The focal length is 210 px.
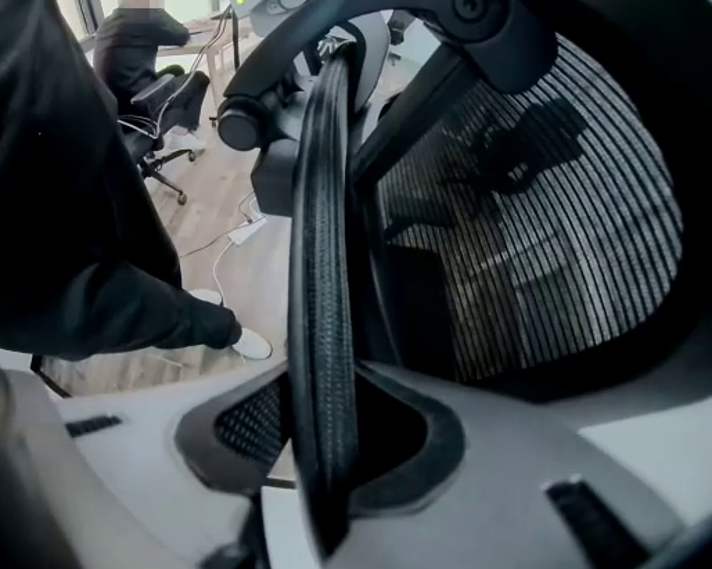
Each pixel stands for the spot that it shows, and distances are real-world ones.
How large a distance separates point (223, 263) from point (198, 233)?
0.271m

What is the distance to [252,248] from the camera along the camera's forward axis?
107.7 cm

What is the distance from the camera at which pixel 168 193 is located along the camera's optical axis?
0.991 metres

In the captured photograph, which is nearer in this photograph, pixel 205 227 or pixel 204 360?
pixel 204 360

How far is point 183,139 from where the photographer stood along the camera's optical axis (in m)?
0.937

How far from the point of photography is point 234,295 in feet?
3.204

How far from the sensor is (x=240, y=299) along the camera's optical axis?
3.220 feet

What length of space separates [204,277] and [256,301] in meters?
0.325

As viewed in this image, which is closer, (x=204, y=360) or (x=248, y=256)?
(x=204, y=360)

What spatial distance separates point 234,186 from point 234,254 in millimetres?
515

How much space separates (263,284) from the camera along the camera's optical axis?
1.041m

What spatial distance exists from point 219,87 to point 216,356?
162.0cm

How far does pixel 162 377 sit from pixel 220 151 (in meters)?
1.555

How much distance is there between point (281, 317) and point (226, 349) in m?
0.318

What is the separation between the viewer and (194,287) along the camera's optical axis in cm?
92.1

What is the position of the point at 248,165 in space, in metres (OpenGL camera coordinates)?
(-0.762, 0.847, -1.227)

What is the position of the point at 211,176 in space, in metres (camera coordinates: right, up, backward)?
(-0.993, 0.731, -1.119)

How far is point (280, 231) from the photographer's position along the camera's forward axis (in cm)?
115.6

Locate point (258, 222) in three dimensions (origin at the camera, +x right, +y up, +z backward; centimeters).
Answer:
(-57.5, 36.3, -111.2)

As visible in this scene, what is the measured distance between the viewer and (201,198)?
41.67 inches
